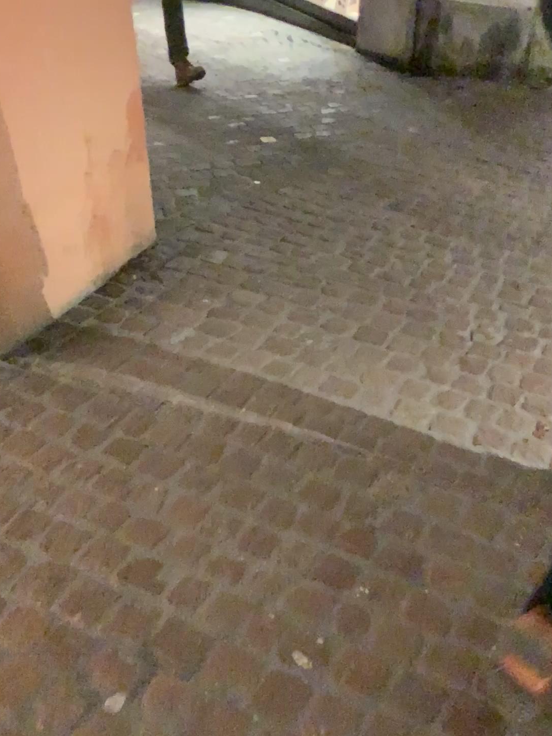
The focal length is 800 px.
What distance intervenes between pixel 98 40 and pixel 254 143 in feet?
5.62

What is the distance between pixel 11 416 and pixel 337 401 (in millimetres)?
872

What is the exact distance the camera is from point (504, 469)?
203 cm

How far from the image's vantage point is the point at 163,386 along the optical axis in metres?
2.25

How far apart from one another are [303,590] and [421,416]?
0.73 meters

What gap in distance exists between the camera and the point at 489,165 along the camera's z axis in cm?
392

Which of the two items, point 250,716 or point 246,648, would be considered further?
point 246,648

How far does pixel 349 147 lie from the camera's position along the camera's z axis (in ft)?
13.4

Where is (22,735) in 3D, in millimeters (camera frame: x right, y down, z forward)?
(-435, 631, 1354)

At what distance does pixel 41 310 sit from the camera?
245 centimetres

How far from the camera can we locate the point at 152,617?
5.16 ft

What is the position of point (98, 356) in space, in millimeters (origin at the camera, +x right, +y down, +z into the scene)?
(-521, -35, 2363)

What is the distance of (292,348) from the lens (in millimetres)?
2456

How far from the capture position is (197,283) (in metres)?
2.79

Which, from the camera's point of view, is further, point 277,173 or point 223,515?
point 277,173

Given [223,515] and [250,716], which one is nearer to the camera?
[250,716]

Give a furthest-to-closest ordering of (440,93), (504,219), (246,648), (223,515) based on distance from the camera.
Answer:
(440,93), (504,219), (223,515), (246,648)

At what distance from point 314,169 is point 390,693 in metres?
2.79

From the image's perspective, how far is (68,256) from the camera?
8.32ft

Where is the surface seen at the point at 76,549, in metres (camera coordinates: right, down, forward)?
(-0.43, 0.39, 1.71)

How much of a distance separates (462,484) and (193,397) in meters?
0.76

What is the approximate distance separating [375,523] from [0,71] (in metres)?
1.47

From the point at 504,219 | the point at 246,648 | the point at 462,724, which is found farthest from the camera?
the point at 504,219
